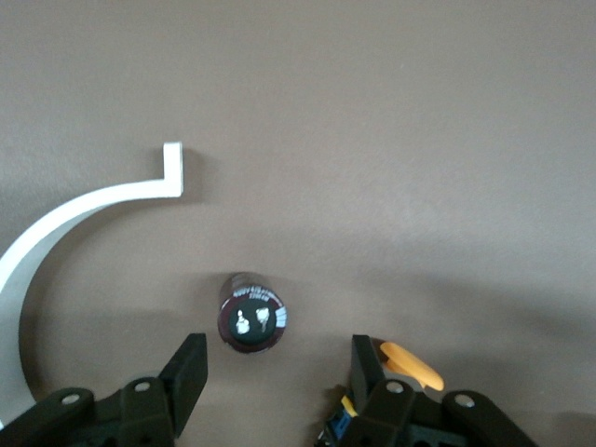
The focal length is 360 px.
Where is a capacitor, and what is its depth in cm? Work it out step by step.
Location: (253, 316)
Endpoints: (219, 310), (286, 315)
Apparent span = √((286 − 219)² + (315 − 310)²) = 67 px
True span ≈ 2.9 cm
Depth = focal length × true span / apparent span = 360 × 2.9 / 67 = 15.6 cm
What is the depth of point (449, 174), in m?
0.22
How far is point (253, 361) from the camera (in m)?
0.20
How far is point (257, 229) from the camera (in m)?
0.20
